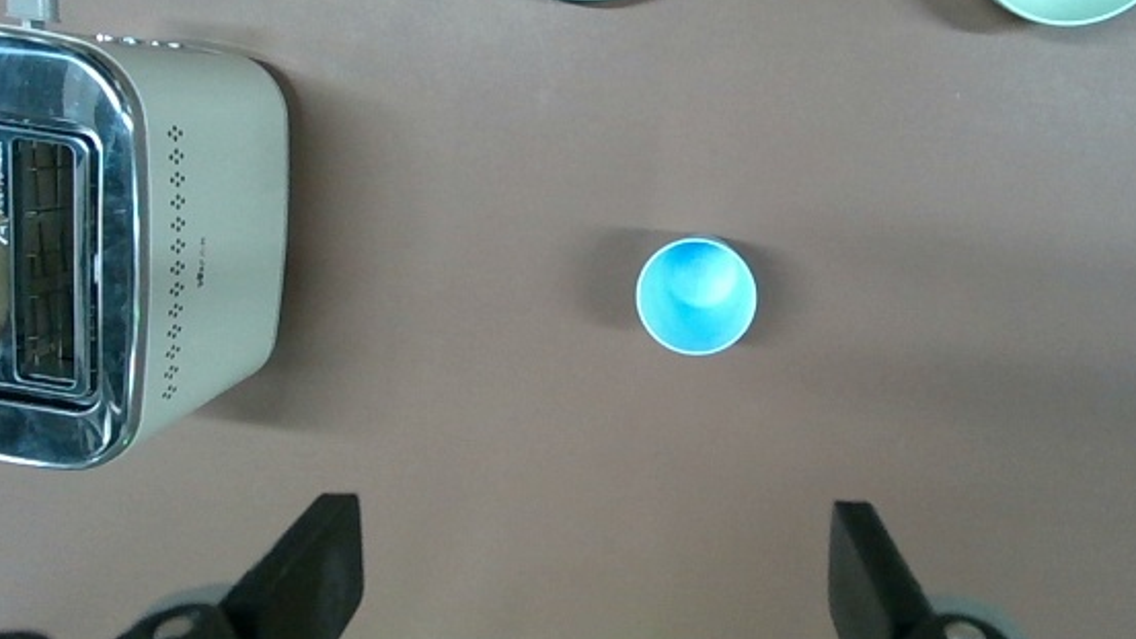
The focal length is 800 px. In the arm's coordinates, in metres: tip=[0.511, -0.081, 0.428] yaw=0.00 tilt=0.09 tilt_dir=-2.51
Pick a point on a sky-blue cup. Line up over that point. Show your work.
Sky-blue cup: pixel (693, 286)
Going straight down, the gripper lands at: (673, 248)
Gap right in the image: about 0.014 m
Gap up in the image: about -0.030 m
Image right, in the arm's axes = (cos(yaw), sin(yaw)) = (cos(0.00), sin(0.00)) = (1.000, 0.000)
Image up, in the arm's axes = (-sin(yaw), cos(yaw)) = (0.000, 1.000)
Move = gap right * image right + gap up * image up = 0.014 * (1.000, 0.000) + (-0.030) * (0.000, 1.000) = (0.014, -0.030) m
Target = tip + move = (0.511, -0.081) + (0.014, -0.030) = (0.525, -0.111) m
Distance to move = sqrt(0.014^2 + (-0.030)^2) = 0.033 m
Lined up before the move (within 0.02 m)? 0.033 >= 0.02, so no
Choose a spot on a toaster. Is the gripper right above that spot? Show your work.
Toaster: pixel (136, 153)
Going straight down, the gripper lands at: (673, 248)
Gap right in the image: about -0.285 m
Gap up in the image: about 0.080 m
Image right, in the arm's axes = (cos(yaw), sin(yaw)) = (cos(0.00), sin(0.00)) = (1.000, 0.000)
Image up, in the arm's axes = (-sin(yaw), cos(yaw)) = (0.000, 1.000)
Move = gap right * image right + gap up * image up = -0.285 * (1.000, 0.000) + 0.080 * (0.000, 1.000) = (-0.285, 0.080) m
Target = tip + move = (0.511, -0.081) + (-0.285, 0.080) = (0.226, -0.001) m
Distance to move = sqrt((-0.285)^2 + 0.080^2) = 0.296 m
Lined up (within 0.02 m)? 0.296 >= 0.02, so no
